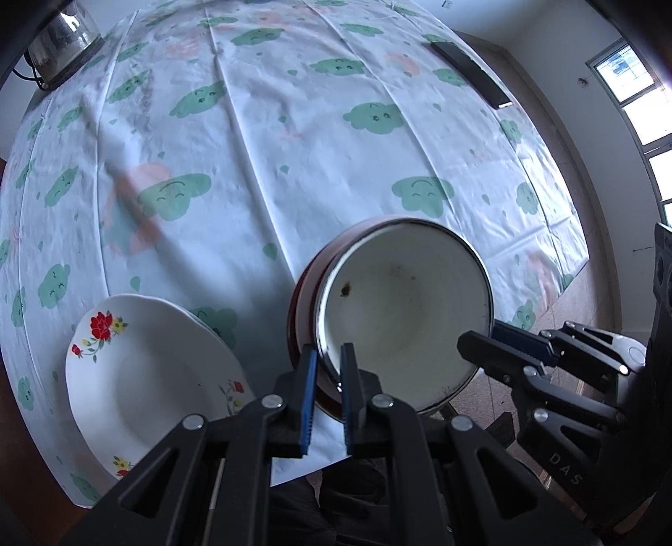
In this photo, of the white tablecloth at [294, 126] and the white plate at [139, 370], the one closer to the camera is the white plate.
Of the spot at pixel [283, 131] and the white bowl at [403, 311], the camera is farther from the spot at pixel [283, 131].
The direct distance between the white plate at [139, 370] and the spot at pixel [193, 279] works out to 0.091 metres.
